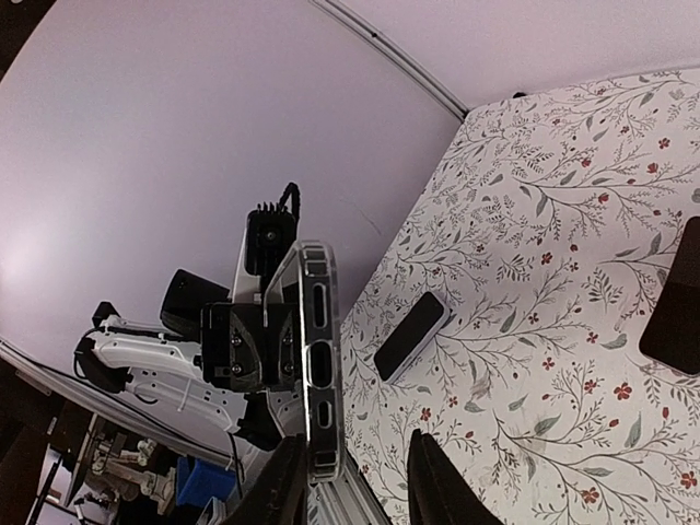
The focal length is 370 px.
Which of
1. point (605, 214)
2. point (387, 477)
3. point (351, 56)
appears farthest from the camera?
point (351, 56)

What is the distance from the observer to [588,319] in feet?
1.064

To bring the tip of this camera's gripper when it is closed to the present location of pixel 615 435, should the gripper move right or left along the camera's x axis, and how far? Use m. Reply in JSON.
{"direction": "right", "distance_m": 0.225}

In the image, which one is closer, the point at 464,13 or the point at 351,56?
the point at 464,13

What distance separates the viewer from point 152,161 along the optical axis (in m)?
0.647

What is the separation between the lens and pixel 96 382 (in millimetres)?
450

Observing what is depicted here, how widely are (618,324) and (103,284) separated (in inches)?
33.28

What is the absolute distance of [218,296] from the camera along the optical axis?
0.350 meters

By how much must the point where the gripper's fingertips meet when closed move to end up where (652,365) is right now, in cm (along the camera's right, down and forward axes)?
(26.1, 3.9, 15.0)

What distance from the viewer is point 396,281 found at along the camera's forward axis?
68.3 centimetres

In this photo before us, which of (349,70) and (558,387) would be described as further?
(349,70)

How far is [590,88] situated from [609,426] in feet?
1.642

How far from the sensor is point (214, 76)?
0.657 meters

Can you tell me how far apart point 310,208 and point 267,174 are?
0.377 ft

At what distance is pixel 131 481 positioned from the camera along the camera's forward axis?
104.7 centimetres

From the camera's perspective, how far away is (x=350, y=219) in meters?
0.811

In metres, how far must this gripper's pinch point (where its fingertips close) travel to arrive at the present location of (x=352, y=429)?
0.509

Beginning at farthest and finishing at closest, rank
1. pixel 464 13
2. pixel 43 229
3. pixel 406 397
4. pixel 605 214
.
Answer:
pixel 43 229 > pixel 464 13 > pixel 406 397 > pixel 605 214

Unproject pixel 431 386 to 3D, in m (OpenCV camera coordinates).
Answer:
(0.106, 0.166, 0.468)

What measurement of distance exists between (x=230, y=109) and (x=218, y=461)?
2.621 ft

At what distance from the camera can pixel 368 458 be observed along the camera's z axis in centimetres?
48.6

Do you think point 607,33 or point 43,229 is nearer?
point 607,33

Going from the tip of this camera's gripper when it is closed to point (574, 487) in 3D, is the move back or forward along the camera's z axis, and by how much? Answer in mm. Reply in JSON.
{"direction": "forward", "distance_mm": 152}

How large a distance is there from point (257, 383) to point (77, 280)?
2.131 feet

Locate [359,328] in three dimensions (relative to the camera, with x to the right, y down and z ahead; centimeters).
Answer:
(1.5, 12.9, 70.9)

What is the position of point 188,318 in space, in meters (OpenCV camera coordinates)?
(-0.155, 0.055, 0.330)

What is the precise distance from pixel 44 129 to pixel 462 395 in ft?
2.893
